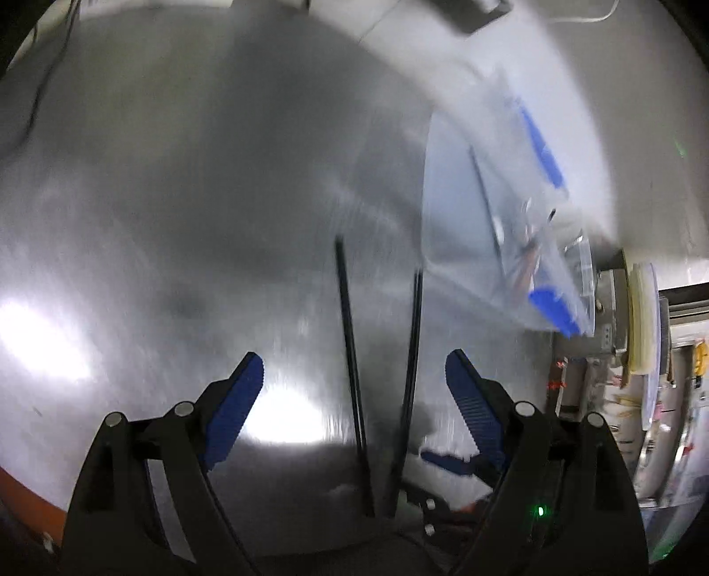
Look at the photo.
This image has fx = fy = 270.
pixel (255, 492) distance to camera (cm): 14.3
pixel (189, 203) observed depth (cm): 14.1
distance from camera to pixel (537, 143) (cm): 32.8
pixel (189, 203) ↔ pixel (371, 140) distance (cm): 17.9
lens-to-pixel (371, 140) distance (cm): 23.9
shallower of pixel (381, 78) and pixel (256, 294): pixel (256, 294)
